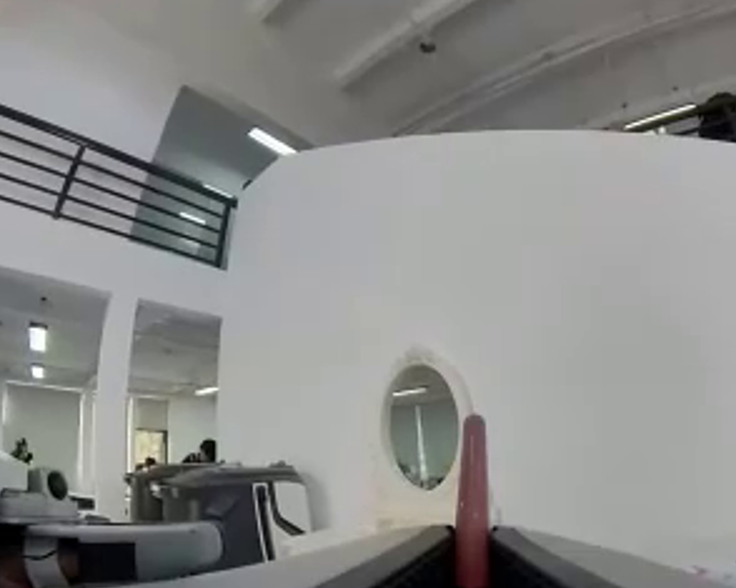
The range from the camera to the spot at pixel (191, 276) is 361 centimeters.
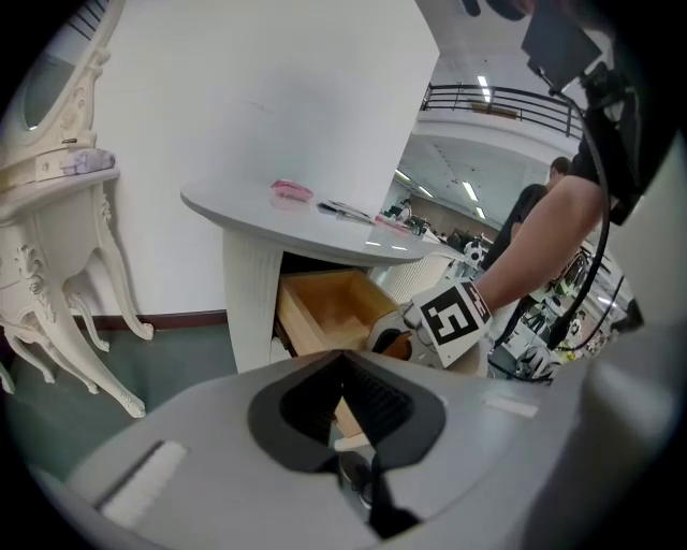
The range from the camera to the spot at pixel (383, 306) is 39 centimeters.
